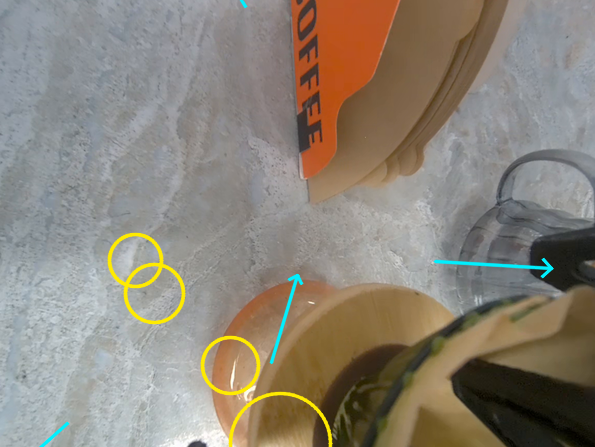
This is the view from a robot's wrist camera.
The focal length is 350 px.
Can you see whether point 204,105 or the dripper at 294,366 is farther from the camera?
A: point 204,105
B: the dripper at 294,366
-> A
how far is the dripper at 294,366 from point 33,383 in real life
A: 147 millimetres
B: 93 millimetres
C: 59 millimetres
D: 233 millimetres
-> A
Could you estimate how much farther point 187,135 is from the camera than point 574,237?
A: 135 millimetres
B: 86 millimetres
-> B
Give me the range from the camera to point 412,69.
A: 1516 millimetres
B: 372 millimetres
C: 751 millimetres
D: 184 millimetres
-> D
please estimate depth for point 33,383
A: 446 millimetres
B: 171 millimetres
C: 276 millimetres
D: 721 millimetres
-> B
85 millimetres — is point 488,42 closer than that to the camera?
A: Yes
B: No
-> B
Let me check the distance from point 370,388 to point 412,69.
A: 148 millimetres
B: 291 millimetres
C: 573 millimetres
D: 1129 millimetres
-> A
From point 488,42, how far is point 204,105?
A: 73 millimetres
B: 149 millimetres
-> B
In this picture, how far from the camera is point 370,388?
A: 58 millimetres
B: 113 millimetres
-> B
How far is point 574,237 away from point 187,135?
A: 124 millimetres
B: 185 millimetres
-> B
